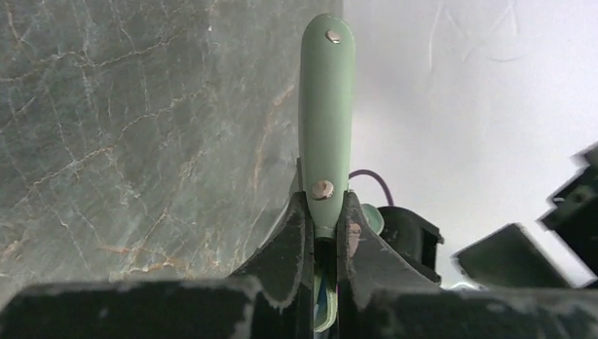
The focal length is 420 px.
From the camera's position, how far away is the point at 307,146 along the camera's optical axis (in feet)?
0.441

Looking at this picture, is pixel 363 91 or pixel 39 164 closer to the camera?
pixel 39 164

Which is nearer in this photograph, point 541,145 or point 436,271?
point 436,271

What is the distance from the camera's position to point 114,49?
177mm

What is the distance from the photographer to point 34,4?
5.51 inches

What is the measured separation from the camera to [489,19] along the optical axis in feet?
1.892

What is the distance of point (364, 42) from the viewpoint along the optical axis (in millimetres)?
642

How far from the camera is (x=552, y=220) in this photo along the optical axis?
0.253m

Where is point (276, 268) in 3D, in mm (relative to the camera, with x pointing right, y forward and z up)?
(-4, 83, -19)

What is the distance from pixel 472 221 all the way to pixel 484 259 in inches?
21.64

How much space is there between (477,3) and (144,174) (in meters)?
0.546

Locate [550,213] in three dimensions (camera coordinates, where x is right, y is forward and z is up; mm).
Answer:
(158, 253, -28)

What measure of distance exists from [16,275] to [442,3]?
1.963 feet

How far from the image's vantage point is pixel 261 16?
31.6 centimetres

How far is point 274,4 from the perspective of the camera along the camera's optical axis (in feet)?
1.103

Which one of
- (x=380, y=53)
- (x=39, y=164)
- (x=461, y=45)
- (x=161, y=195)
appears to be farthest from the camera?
(x=380, y=53)

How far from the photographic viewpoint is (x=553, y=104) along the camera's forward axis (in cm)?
60.0

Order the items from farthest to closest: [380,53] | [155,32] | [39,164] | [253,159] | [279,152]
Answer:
[380,53] → [279,152] → [253,159] → [155,32] → [39,164]

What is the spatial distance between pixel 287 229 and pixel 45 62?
0.346ft

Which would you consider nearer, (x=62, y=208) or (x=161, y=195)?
(x=62, y=208)

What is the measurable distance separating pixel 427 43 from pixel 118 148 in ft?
1.769

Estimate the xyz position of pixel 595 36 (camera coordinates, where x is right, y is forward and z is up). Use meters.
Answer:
(0.414, 0.544, 0.185)

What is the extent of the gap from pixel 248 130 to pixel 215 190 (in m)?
0.061
